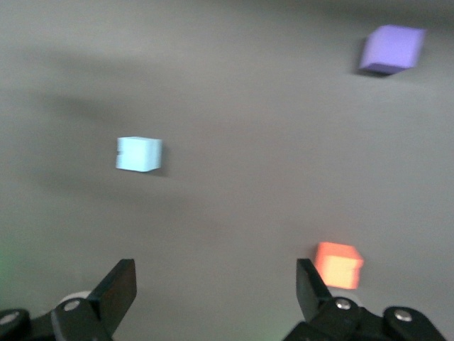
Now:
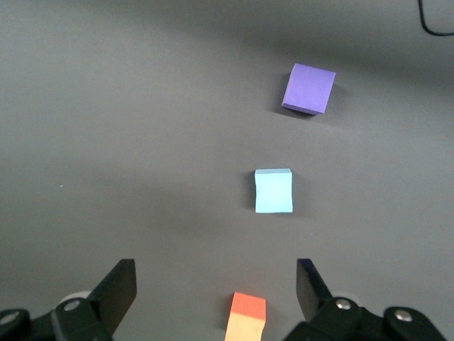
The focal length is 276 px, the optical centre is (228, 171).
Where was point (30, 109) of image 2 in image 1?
[125, 89]
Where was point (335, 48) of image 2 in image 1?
[412, 9]
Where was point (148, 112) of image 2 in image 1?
[236, 83]
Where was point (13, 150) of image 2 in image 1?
[110, 128]
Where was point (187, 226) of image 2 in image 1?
[275, 185]
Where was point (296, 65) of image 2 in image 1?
[382, 26]
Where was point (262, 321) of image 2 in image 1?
[355, 262]
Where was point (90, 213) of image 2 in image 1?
[183, 180]
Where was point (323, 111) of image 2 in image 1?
[407, 66]
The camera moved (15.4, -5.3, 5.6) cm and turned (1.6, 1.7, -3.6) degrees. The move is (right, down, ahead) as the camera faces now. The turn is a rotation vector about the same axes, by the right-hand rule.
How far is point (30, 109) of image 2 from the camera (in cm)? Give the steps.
In image 1: (125, 89)
Lens distortion: small
With the camera's turn undone = (125, 89) rotated by (-1.6, -1.7, 3.6) degrees = (122, 90)
Shift in x = 122 - 30 = 92 px
Pixels from centre = 122 - 228 = -106 px
Depth = (focal length * move right - pixels from centre * move ahead) / shift = (276 * 15.4 - (-106) * 5.6) / 92 = (4250.4 - (-593.6)) / 92 = 4844 / 92 = 52.7 cm
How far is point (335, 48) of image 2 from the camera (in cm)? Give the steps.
In image 1: (412, 9)
Lens distortion: small
With the camera's turn undone = (412, 9) rotated by (-1.6, -1.7, 3.6) degrees = (407, 33)
Shift in x = 407 - 335 = 72 px
Pixels from centre = 407 - 228 = 179 px
Depth = (focal length * move right - pixels from centre * move ahead) / shift = (276 * 15.4 - 179 * 5.6) / 72 = (4250.4 - 1002.4) / 72 = 3248 / 72 = 45.1 cm
